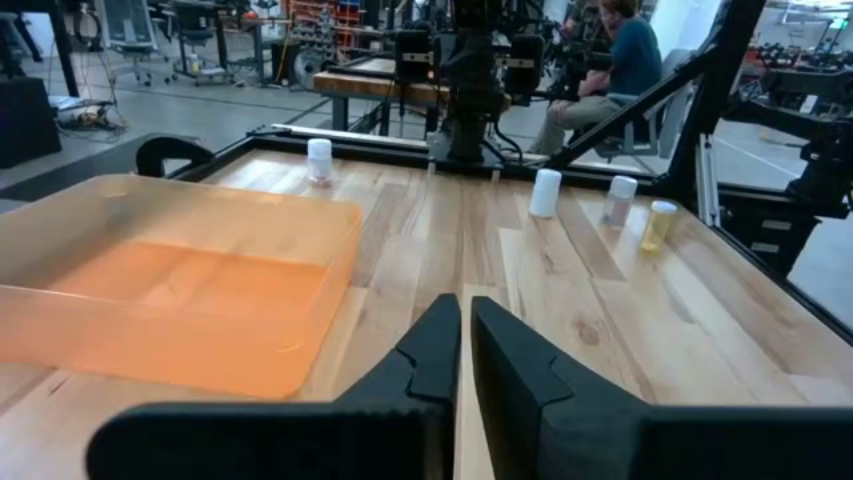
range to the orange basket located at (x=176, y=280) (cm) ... 38.5
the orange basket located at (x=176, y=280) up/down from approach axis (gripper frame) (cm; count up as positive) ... -10.7
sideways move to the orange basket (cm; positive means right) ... -23.8
